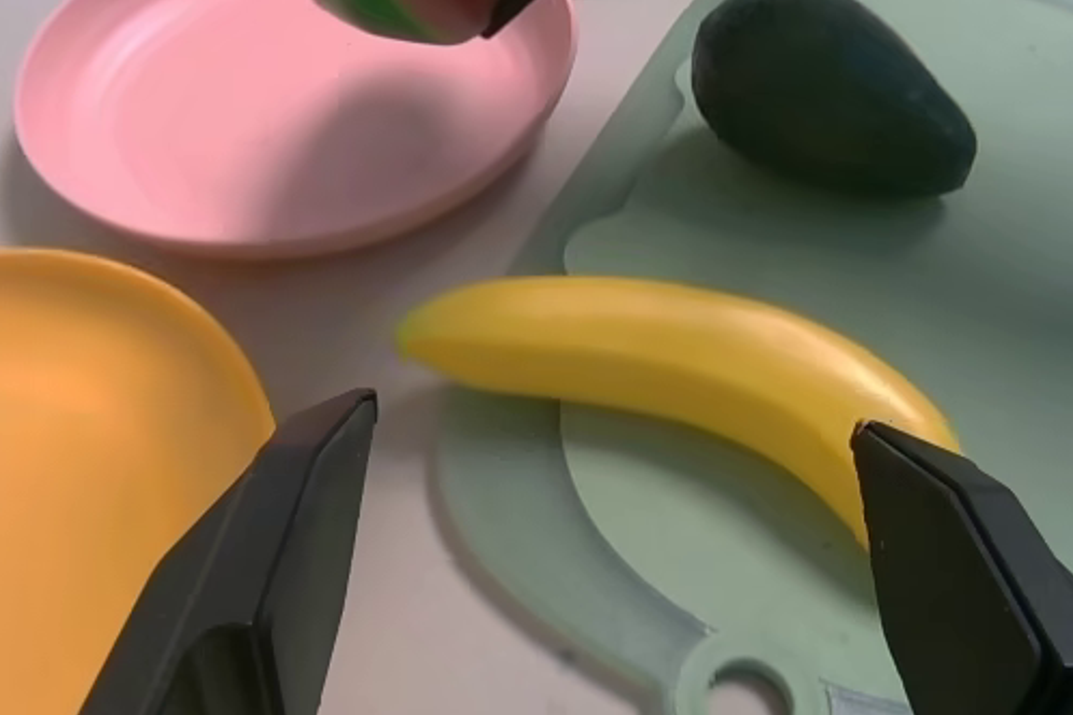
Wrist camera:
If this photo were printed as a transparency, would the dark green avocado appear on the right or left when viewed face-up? Right
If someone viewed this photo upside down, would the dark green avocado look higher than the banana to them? No
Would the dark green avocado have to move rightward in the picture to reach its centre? No
